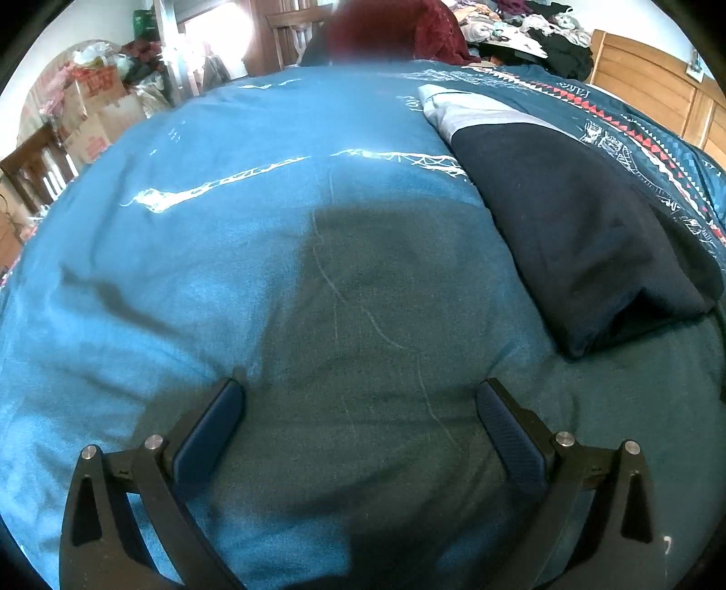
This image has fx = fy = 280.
point (x=598, y=244) observed depth (centimeters): 11.1
bedspread pixel: (x=159, y=254)
pixel of the teal printed bed cover: (x=227, y=254)
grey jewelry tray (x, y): Not visible.
